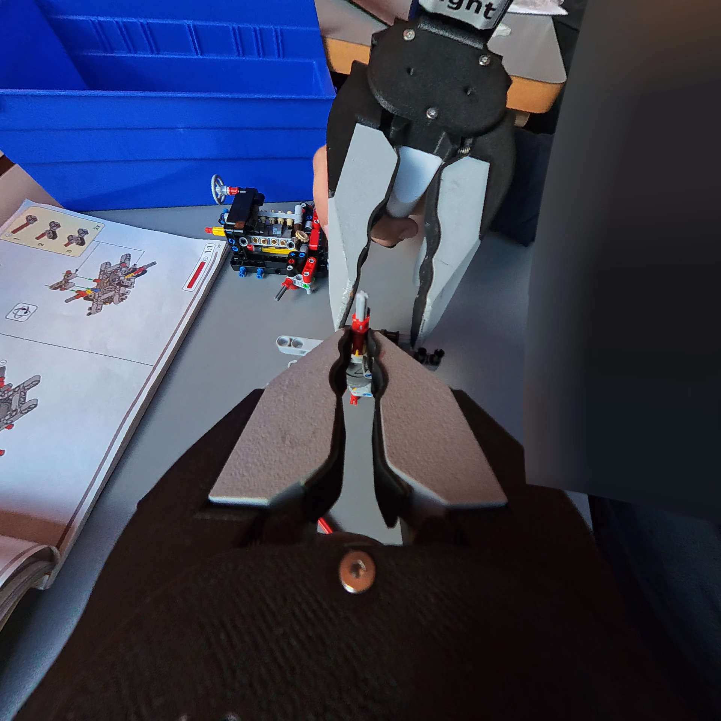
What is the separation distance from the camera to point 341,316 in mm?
149

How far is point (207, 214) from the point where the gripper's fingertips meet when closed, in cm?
26.2

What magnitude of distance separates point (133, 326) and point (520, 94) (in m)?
0.504

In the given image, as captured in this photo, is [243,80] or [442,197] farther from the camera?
[243,80]

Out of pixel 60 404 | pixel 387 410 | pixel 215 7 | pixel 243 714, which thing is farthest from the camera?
pixel 215 7

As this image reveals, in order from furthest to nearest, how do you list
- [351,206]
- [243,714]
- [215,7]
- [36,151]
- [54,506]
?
1. [215,7]
2. [36,151]
3. [54,506]
4. [351,206]
5. [243,714]

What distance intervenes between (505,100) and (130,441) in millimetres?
306

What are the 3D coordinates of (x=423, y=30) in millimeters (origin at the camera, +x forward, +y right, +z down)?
(152, 32, -166)

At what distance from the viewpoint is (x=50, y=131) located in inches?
9.12

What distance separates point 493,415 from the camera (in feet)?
0.802

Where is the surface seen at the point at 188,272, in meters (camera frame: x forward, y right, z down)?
(0.272, -0.155, -0.079)

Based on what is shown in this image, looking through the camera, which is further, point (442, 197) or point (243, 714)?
point (442, 197)

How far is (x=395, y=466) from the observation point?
7.1 cm

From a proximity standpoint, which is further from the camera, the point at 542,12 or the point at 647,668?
the point at 542,12

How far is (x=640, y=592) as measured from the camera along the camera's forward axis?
23.0 cm

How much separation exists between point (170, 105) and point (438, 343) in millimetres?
282

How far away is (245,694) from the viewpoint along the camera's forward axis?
0.126 ft

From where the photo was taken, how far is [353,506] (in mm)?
206

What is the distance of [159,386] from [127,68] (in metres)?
0.392

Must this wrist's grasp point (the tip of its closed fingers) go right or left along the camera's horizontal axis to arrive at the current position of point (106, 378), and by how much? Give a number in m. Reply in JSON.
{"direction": "left", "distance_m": 0.186}

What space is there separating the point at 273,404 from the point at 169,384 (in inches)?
7.33

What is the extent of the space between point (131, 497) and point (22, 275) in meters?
0.219

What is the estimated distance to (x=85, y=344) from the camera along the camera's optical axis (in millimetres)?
233

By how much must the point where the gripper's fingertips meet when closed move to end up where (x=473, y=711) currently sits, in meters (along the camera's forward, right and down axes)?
(-0.115, 0.014, 0.058)

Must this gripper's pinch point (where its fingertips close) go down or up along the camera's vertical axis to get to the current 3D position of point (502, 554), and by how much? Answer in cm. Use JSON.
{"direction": "down", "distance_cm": 5.1}

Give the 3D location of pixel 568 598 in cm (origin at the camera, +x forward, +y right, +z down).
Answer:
(4.9, 3.4, 3.9)

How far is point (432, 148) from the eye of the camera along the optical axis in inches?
6.52
